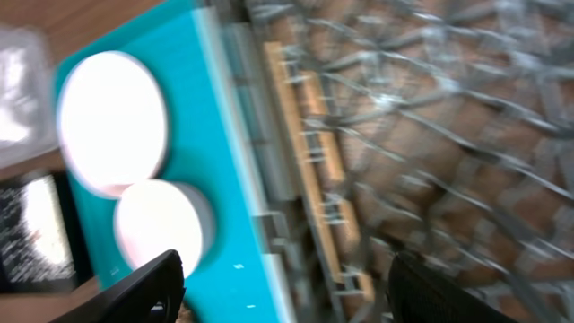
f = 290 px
With x increasing rightward, is the step dx from the image centre to the white plate at (112, 117) positive? -> no
Is the part of the teal tray at (166, 37) lost if only the right half of the frame is kept? -> yes
